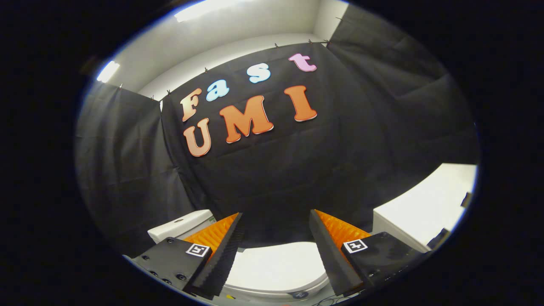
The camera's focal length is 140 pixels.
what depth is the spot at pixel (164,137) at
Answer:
49.3 in
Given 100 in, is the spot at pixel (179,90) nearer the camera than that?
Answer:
Yes
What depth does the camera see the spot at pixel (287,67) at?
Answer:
41.5 in
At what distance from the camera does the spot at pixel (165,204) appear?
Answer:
36.5 in
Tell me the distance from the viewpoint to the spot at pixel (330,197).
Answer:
40.8 in
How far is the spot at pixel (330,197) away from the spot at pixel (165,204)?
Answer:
61.4 in
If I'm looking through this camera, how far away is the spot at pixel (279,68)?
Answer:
41.9 in
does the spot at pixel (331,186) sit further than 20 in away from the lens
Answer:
Yes
